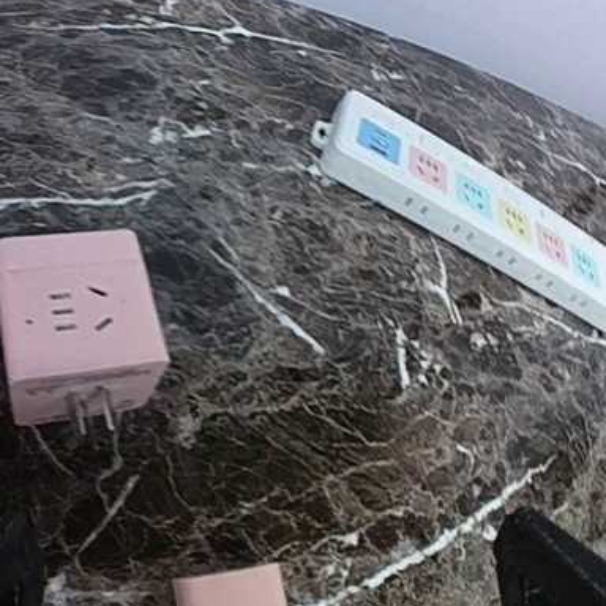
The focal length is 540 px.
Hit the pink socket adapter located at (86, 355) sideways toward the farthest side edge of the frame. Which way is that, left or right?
right
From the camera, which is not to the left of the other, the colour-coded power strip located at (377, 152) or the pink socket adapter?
the colour-coded power strip
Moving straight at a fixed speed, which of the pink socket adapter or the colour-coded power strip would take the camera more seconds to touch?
the colour-coded power strip
